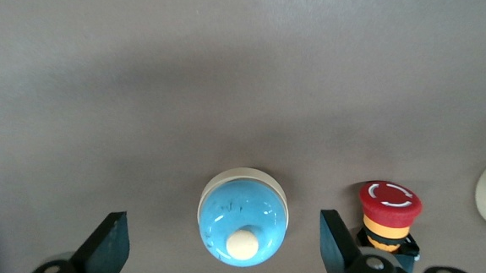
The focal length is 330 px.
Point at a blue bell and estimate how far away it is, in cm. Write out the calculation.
Position in the image: (242, 216)
Edge pixels: (243, 167), (243, 266)
Apparent span = 266 − 167 = 99 px
Physical span ≈ 6.3 cm
Distance = focal length × physical span / apparent span = 330 × 6.3 / 99 = 21.0 cm
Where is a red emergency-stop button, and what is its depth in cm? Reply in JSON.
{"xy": [389, 210], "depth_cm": 20.3}
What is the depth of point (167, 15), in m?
0.21
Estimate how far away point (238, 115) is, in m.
0.23
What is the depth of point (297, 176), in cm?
23.5
